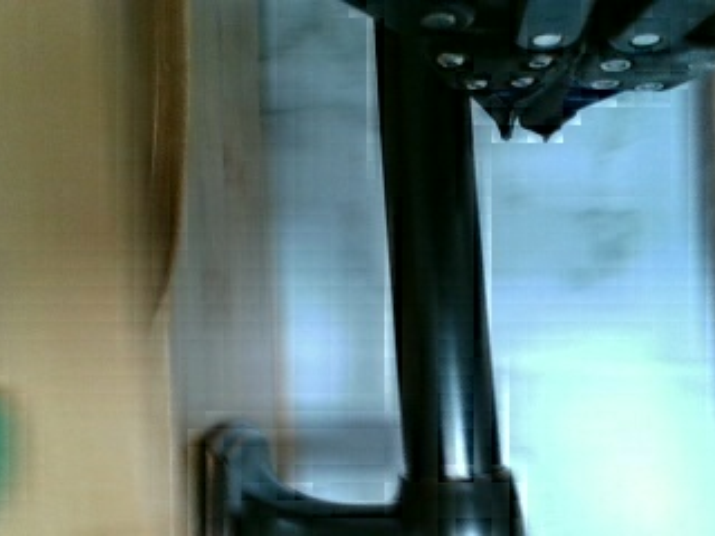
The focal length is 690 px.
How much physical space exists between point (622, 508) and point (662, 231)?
0.09 m

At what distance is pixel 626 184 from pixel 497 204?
0.04 m

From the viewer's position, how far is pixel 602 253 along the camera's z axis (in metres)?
0.21

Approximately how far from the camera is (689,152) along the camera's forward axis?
0.22 metres

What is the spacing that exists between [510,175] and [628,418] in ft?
0.28

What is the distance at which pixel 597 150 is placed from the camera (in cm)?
21.9

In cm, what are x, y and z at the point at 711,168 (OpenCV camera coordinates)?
(11.3, -3.2, 21.5)

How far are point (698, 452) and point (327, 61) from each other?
0.17 metres

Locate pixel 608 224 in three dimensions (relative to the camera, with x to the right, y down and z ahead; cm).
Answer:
(8.0, -1.4, 21.6)

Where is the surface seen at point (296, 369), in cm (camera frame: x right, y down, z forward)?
(-1.9, 3.2, 22.0)

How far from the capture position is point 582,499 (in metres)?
0.21

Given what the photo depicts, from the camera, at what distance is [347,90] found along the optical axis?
22.9cm

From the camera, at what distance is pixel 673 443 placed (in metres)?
0.21

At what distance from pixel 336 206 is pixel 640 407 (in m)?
0.11

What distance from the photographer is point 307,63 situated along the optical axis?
0.23 meters

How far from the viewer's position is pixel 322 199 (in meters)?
0.23

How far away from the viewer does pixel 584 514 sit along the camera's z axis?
207 mm
